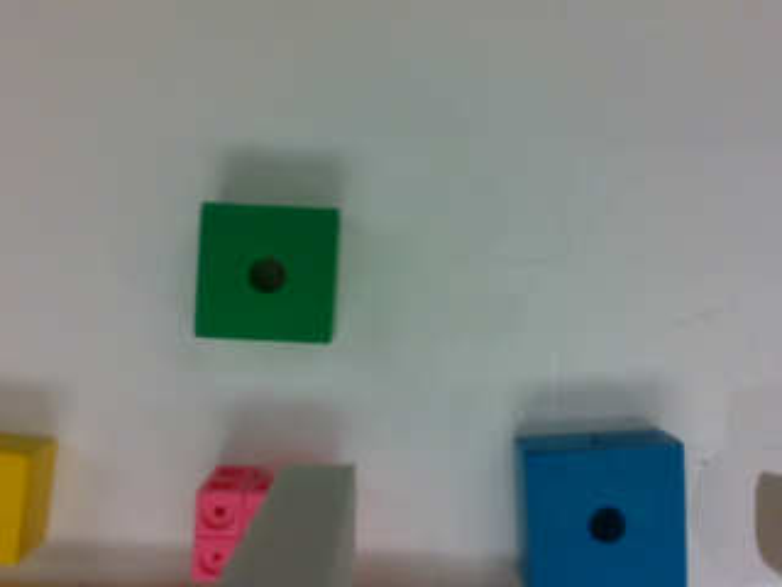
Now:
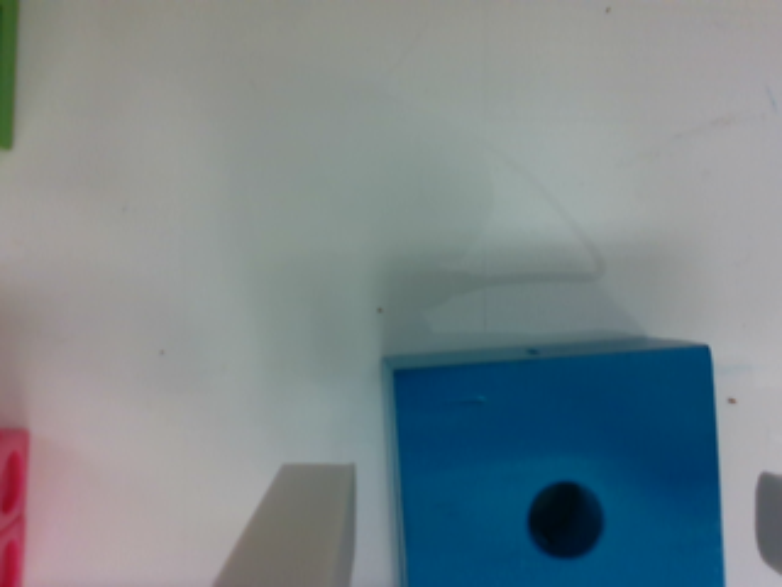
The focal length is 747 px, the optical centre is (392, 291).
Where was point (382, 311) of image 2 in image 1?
[514, 413]
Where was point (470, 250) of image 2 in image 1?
[560, 381]
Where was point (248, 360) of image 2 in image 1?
[446, 436]
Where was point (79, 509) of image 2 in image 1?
[364, 507]
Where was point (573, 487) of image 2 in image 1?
[611, 508]
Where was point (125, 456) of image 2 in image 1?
[386, 482]
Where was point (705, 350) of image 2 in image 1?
[680, 445]
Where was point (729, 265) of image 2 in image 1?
[702, 390]
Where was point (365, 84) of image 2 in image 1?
[507, 297]
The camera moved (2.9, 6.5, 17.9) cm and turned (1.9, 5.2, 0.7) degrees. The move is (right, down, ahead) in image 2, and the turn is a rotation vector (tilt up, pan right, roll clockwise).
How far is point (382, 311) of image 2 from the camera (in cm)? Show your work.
Match in image 1: (514, 413)
Lens distortion: small
With the camera's turn undone = (514, 413) rotated by (-1.9, -5.2, -0.7) degrees = (447, 436)
Disparity in y = 436 - 311 = 125 px
Pixels from centre = 436 - 291 = 145 px
Depth = (focal length · move down - pixels from centre · move ahead) / disparity = (747 · 6.5 - 145 · 17.9) / 125 = (4855.5 - 2595.5) / 125 = 2260 / 125 = 18.1 cm
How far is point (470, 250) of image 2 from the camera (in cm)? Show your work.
Match in image 1: (560, 381)
Lens distortion: small
With the camera's turn undone = (560, 381) rotated by (-1.9, -5.2, -0.7) degrees = (492, 403)
Disparity in y = 403 - 250 = 153 px
Pixels from centre = 403 - 291 = 112 px
Depth = (focal length · move down - pixels from centre · move ahead) / disparity = (747 · 6.5 - 112 · 17.9) / 153 = (4855.5 - 2004.8) / 153 = 2850.7 / 153 = 18.6 cm
